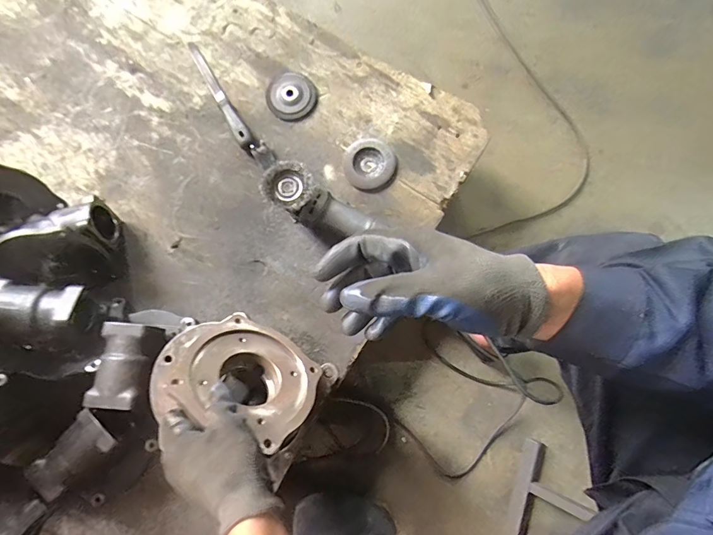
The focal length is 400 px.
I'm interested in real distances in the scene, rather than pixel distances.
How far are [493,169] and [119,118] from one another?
0.789 meters

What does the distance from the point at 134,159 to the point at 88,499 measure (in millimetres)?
593

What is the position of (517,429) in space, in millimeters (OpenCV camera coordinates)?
(320, 321, 784)

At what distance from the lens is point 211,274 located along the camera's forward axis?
0.716 metres

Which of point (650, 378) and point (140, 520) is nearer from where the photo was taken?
point (650, 378)

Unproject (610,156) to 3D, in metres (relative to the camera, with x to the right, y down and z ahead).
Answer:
(0.579, -0.254, 0.901)

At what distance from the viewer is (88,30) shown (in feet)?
2.677

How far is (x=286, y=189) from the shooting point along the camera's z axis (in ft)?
2.099

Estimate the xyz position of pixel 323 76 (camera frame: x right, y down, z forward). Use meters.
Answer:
(-0.066, -0.379, 0.785)

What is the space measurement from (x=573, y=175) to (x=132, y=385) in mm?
967

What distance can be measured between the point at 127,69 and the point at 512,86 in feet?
2.769

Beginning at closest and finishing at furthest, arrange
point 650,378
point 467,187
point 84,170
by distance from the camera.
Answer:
point 650,378 < point 84,170 < point 467,187

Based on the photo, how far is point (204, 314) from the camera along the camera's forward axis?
69.9 cm

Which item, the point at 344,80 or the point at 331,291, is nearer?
the point at 331,291

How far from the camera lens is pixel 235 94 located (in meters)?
0.780

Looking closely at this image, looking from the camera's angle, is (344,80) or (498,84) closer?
(344,80)

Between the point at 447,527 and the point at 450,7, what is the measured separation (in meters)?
1.184

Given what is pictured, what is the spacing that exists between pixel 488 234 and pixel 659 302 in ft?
1.881

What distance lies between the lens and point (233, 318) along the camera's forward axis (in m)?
0.516

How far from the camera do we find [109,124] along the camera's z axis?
76.8cm

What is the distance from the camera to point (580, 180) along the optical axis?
87.3cm

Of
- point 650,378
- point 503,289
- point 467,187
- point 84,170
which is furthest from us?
point 467,187

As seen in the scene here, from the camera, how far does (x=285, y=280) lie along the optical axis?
0.712m
